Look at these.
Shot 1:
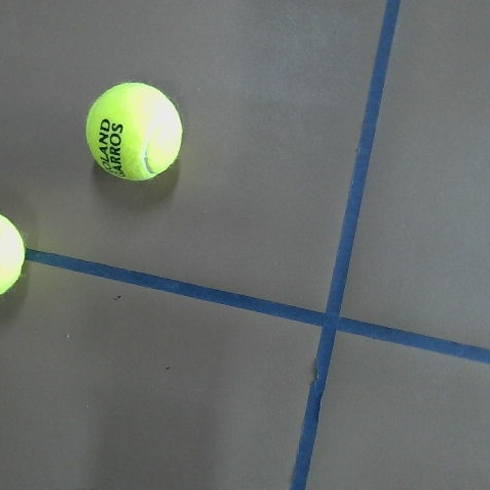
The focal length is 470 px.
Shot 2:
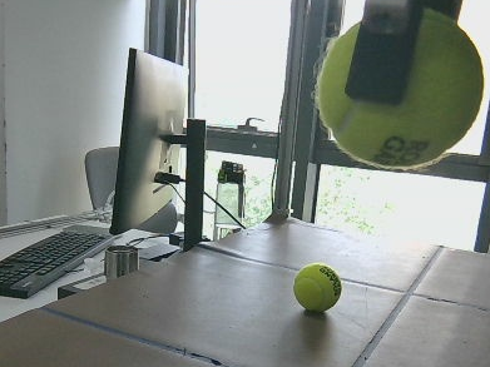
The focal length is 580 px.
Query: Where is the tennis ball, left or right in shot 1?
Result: left
